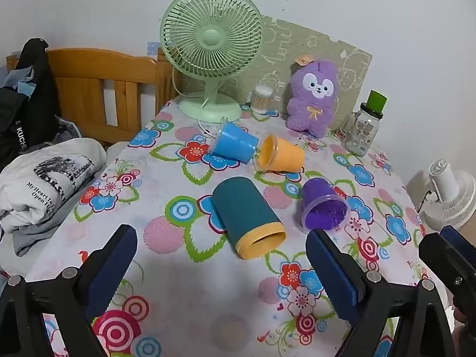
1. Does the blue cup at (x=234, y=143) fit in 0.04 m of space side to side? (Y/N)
N
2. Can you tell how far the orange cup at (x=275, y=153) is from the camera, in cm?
around 37.9 cm
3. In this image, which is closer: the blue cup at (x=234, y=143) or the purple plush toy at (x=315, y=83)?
the blue cup
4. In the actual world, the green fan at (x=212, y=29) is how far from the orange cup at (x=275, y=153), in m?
around 0.268 m
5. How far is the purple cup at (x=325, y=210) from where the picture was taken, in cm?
around 33.9 cm
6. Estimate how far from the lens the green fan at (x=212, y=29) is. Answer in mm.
around 377 mm
